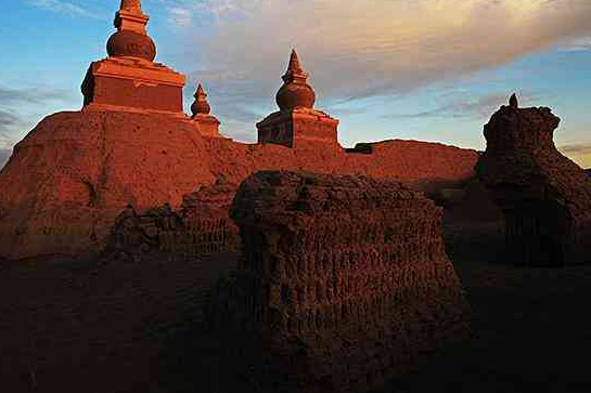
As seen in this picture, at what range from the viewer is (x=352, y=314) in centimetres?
334

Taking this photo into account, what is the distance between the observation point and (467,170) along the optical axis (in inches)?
878

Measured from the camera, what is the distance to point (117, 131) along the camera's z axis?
11953 mm

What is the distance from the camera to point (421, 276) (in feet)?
13.5

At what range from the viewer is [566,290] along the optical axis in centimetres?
528

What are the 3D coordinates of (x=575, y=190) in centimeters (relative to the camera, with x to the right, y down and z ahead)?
(508, -13, 802)

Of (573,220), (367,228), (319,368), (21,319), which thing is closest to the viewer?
(319,368)

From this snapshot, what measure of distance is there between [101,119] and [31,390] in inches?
389

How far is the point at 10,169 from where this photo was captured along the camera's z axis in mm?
11386

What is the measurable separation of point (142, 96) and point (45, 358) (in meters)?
11.7

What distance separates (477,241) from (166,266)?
6.80m

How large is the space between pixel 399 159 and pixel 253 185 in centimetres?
1751

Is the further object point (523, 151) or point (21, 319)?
point (523, 151)

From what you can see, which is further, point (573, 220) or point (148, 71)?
point (148, 71)

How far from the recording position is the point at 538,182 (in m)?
7.86

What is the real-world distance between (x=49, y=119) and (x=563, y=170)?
13.1m

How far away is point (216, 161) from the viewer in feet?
47.4

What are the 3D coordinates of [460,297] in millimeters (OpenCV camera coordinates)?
(1657, 1014, 4434)

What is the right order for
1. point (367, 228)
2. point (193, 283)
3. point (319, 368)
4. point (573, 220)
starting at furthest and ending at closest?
point (573, 220)
point (193, 283)
point (367, 228)
point (319, 368)

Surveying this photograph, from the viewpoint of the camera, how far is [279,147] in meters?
16.7

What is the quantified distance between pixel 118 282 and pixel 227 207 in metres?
2.94

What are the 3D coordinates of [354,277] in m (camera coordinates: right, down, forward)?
(0.46, 0.64, 3.41)
